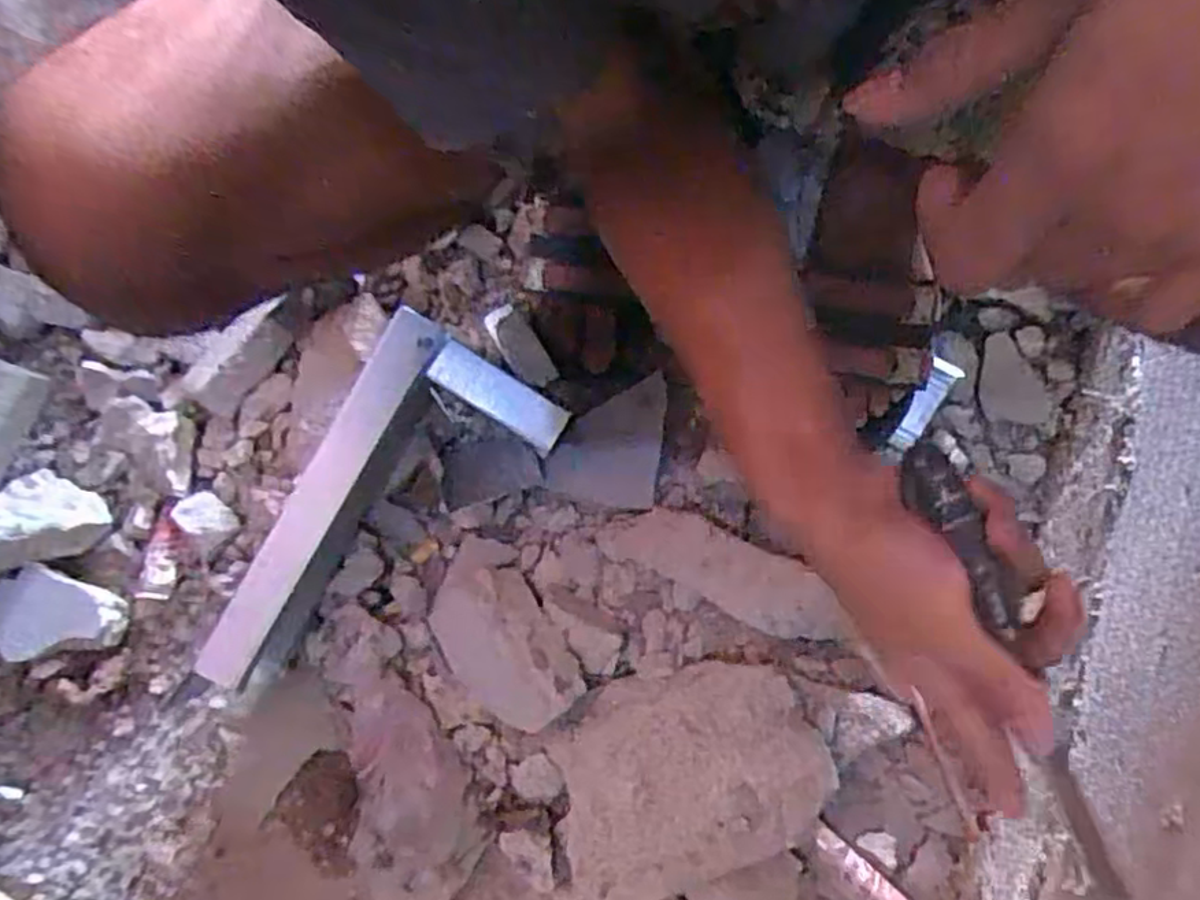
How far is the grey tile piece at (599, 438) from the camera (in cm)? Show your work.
Edge pixels: (646, 377), (645, 509)
Physical size ~ 10.3 cm
Apparent size = sqrt((646 - 645)**2 + (509 - 377)**2) = 132 px
Focal length ~ 850 px
Distance from the camera = focal length * physical size / apparent size = 850 * 10.3 / 132 = 66.3 cm
